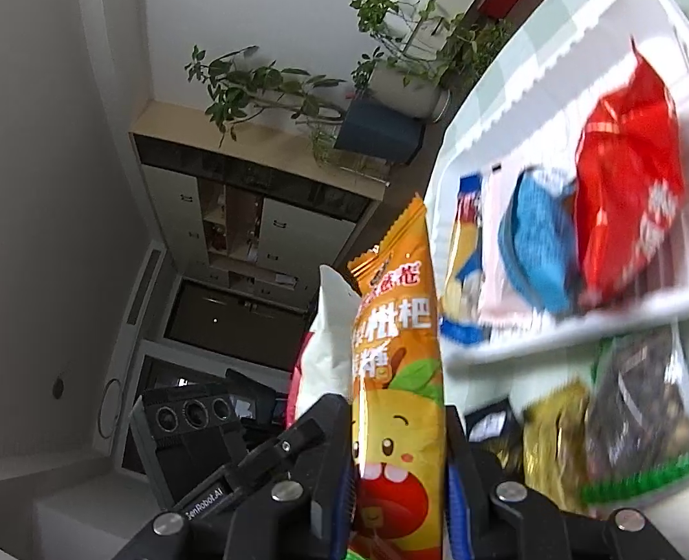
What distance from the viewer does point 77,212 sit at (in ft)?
9.149

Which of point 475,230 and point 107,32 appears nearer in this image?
point 475,230

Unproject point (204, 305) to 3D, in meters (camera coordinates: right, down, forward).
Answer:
(-1.929, 0.324, 5.192)

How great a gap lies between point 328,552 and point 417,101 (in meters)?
2.377

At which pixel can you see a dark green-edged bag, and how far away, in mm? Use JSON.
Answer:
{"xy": [644, 417], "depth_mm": 111}

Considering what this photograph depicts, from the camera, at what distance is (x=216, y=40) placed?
2171mm

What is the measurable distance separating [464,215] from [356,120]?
7.236ft

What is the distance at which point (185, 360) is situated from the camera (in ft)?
15.198

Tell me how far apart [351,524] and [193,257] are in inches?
201.87

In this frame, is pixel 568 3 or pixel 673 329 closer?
pixel 673 329

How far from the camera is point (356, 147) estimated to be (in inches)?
98.72

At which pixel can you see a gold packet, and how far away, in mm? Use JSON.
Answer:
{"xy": [554, 442], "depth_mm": 146}

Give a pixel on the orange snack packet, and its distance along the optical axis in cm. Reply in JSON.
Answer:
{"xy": [398, 384], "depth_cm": 9.7}

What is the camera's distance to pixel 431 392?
9.5cm

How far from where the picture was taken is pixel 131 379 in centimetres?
429.6

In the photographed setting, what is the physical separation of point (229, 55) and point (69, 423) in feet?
12.005

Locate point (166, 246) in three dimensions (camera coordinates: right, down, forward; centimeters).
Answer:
(-225.4, -45.3, 465.2)

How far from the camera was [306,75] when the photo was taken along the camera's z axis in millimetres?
2316

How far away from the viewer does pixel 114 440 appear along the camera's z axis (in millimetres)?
3848

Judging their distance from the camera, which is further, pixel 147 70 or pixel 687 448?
pixel 147 70
